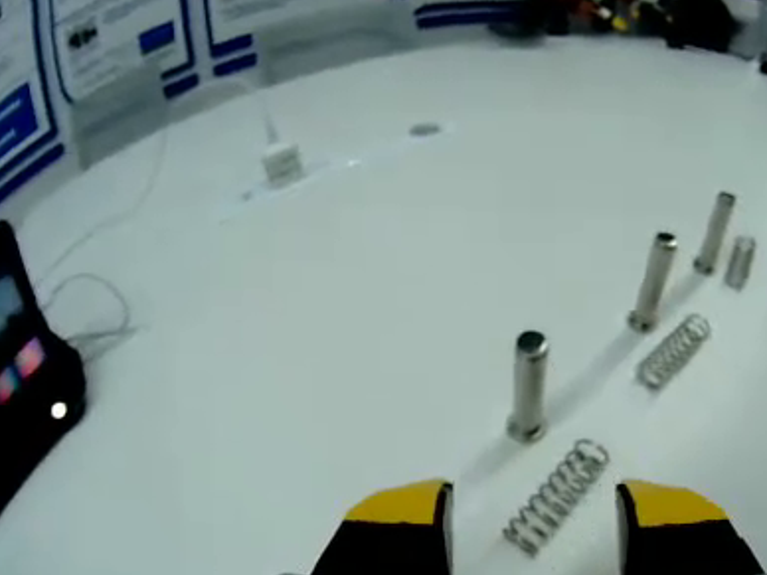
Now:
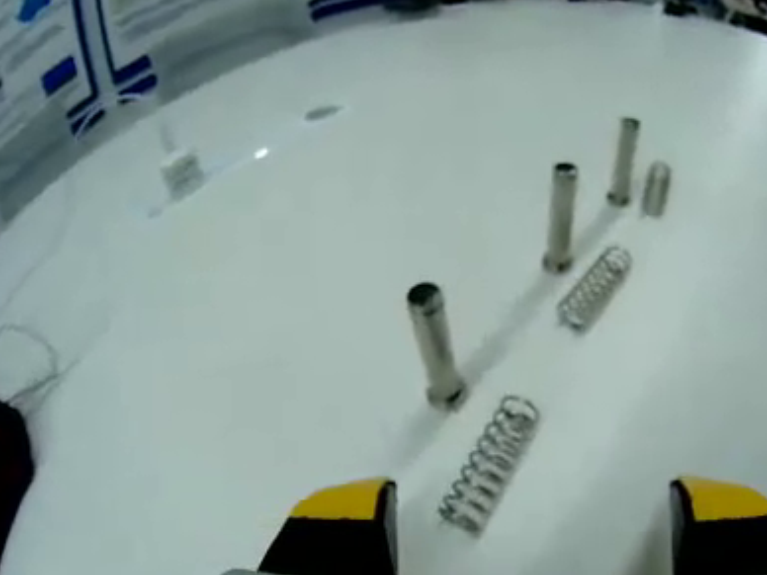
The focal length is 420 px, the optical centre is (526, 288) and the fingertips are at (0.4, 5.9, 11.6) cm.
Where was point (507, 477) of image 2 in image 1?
[569, 510]
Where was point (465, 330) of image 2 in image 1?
[555, 376]
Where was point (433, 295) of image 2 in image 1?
[540, 344]
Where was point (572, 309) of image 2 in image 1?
[650, 368]
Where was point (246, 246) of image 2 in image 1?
[343, 251]
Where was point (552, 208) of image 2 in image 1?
[647, 273]
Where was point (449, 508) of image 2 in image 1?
[513, 530]
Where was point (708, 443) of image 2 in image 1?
[749, 507]
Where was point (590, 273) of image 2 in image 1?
[671, 337]
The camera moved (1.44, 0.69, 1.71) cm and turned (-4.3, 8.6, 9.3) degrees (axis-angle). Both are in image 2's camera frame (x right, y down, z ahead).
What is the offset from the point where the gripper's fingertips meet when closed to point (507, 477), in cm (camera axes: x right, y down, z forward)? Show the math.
In image 1: (569, 510)
Lens distortion: too large to triangulate
Estimated depth ≈ 14.2 cm
Right of the camera ≈ -0.7 cm
Down from the camera ≈ 6.9 cm
Offset = (right, down, depth) - fingertips = (-0.7, 6.9, 14.2) - (0.4, 5.9, 11.6) = (-1.1, 1.0, 2.6) cm
Between the fingers? no
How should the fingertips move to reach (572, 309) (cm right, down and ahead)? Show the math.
In image 1: (650, 368)
Lens distortion: too large to triangulate
Estimated depth ≈ 19.2 cm
Right of the camera = (x - centre x) · depth / focal length = (572 - 526) · 19.2 / 420 = 2.1 cm
Down from the camera = (y - centre y) · depth / focal length = (309 - 288) · 19.2 / 420 = 1.0 cm
Offset = (right, down, depth) - fingertips = (2.1, 1.0, 19.2) - (0.4, 5.9, 11.6) = (1.7, -4.9, 7.6) cm
Between the fingers? no
